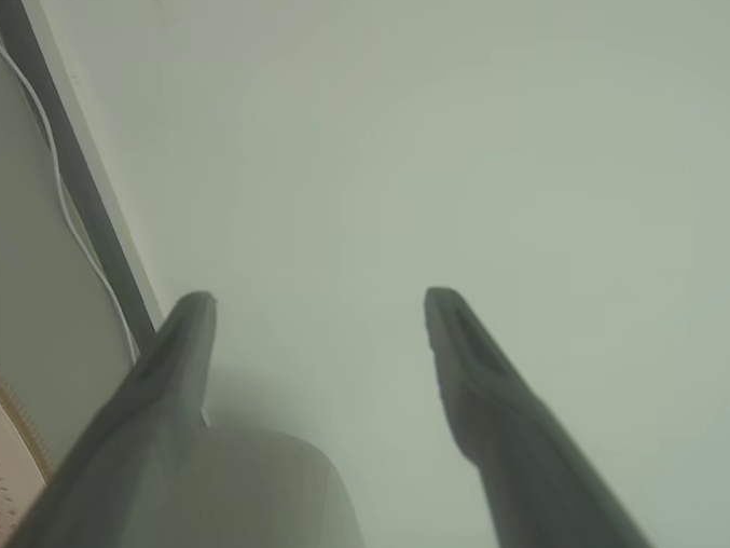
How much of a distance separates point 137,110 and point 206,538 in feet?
1.781

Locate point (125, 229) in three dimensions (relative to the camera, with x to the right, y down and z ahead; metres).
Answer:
(-0.345, -0.065, 0.739)

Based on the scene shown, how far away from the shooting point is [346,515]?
2.407ft

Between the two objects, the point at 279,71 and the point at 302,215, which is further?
the point at 302,215

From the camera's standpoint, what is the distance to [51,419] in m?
0.649

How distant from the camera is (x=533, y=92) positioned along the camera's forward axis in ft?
1.974

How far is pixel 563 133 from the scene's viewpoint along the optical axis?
0.622 metres

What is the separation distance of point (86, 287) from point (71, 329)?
6.9cm

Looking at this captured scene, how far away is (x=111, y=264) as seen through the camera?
77.3cm

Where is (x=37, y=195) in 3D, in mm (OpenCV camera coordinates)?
(-425, -102, 651)

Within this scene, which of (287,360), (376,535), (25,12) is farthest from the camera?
(376,535)

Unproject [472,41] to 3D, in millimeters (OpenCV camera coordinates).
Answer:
(119, -255, 578)

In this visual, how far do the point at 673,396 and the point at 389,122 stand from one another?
1.924 feet

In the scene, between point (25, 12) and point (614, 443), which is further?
point (614, 443)

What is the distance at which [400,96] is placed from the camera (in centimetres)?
61.6

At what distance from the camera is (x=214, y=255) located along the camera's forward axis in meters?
0.758

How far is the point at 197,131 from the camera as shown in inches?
25.99

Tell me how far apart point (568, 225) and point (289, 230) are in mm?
365

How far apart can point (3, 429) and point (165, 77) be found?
17.04 inches

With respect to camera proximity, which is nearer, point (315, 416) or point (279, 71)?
point (279, 71)

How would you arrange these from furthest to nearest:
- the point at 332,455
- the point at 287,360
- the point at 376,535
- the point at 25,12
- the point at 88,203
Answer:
the point at 376,535, the point at 332,455, the point at 287,360, the point at 88,203, the point at 25,12

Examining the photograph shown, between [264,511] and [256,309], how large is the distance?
28.9cm

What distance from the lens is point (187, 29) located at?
0.595 m
